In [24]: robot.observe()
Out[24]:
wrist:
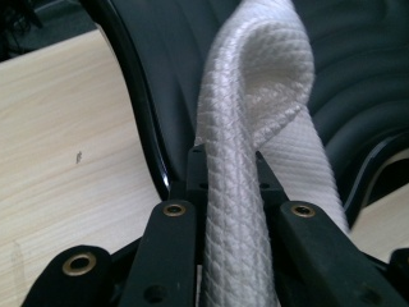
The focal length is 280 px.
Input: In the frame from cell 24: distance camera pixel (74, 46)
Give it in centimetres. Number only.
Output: 41.0
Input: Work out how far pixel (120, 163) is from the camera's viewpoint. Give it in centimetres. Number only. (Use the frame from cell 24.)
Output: 30.5
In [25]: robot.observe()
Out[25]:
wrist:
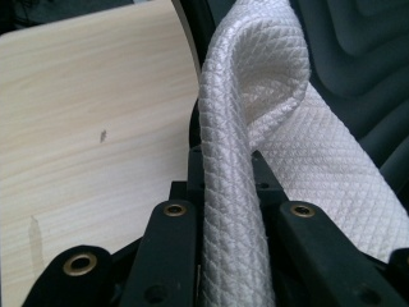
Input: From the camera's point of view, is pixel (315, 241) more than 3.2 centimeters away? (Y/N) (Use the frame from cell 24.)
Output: Y.
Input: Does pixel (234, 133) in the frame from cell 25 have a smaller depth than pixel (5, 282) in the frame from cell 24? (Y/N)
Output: Y.
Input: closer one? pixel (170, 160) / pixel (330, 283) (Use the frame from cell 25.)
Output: pixel (330, 283)
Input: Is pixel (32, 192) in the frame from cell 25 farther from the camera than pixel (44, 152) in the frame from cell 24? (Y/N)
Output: N.
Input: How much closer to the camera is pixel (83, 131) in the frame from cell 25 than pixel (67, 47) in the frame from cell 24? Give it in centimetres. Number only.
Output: 11.0
